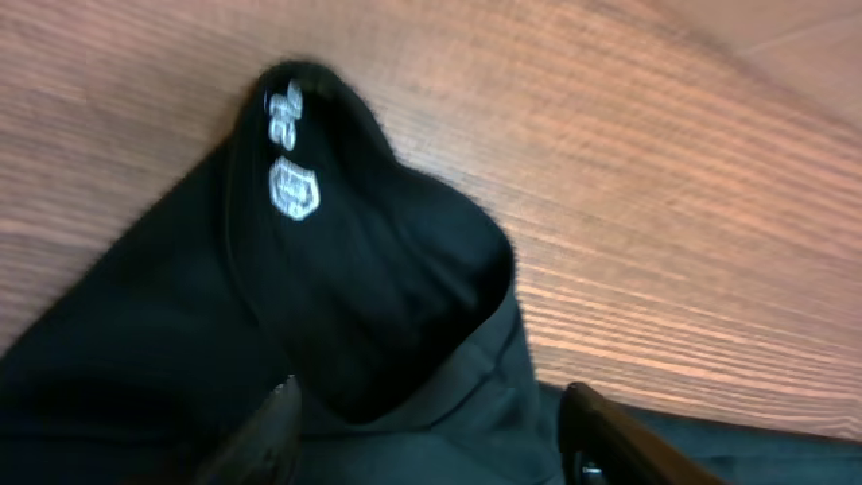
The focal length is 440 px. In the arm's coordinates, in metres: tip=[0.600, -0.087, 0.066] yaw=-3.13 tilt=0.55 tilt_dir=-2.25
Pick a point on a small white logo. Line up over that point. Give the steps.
Small white logo: pixel (294, 194)
Spot straight below the gripper: (362, 330)
Gap right in the image ≈ -0.023 m
Gap up in the image ≈ 0.048 m
Image right, in the arm's axes = (cos(yaw), sin(yaw)) = (cos(-3.13), sin(-3.13)) = (-1.000, -0.012)
Image up, in the arm's axes = (-sin(yaw), cos(yaw)) = (0.012, -1.000)
Move = gap right × image right + gap up × image up = -0.023 × (-1.000, -0.012) + 0.048 × (0.012, -1.000) = (0.024, -0.048) m
New position = tip + move = (0.600, -0.087) + (0.024, -0.048) = (0.624, -0.135) m
Distance to move = √(0.024² + (-0.048)²) = 0.054 m
Lined up already (within 0.02 m)? 0.054 ≥ 0.02, so no
